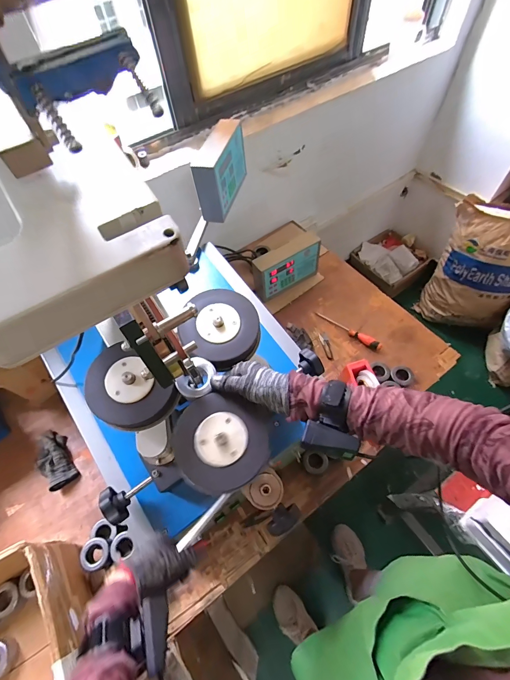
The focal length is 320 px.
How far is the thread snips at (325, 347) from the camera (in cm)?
99.2
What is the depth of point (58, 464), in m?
0.83
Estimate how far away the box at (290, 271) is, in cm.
105.6
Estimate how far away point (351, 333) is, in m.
0.98
